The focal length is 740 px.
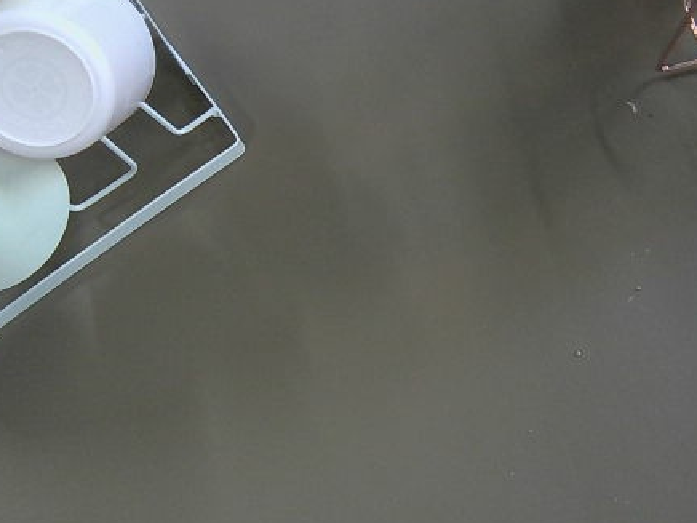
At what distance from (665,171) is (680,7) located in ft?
0.344

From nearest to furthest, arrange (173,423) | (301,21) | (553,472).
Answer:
(553,472) < (173,423) < (301,21)

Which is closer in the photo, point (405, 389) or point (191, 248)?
point (405, 389)

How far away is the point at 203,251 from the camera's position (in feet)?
1.417

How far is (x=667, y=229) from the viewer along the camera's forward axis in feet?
1.328

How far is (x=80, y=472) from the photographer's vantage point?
411 mm

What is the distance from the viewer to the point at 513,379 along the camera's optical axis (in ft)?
1.293

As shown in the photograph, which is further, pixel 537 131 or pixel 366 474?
pixel 537 131

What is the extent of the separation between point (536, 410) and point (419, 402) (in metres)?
0.062

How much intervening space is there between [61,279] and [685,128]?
0.368 meters

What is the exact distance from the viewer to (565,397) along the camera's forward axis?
0.389 metres

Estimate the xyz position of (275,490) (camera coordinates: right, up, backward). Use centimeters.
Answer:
(-3.8, -12.1, -39.5)

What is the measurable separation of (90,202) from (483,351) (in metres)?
0.243

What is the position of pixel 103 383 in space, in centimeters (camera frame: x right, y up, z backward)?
(-13.6, -6.8, -42.1)

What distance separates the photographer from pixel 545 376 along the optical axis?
1.288ft

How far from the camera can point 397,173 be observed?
16.92 inches

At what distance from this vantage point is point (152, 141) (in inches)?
17.71

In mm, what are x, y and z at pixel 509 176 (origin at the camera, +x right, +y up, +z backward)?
(92, 48, -422)

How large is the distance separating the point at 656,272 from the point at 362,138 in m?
0.183

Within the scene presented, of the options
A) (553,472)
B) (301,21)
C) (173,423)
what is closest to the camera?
(553,472)

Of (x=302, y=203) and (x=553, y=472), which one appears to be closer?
(x=553, y=472)

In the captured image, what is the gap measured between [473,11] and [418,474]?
0.272m

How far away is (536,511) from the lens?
37.5cm
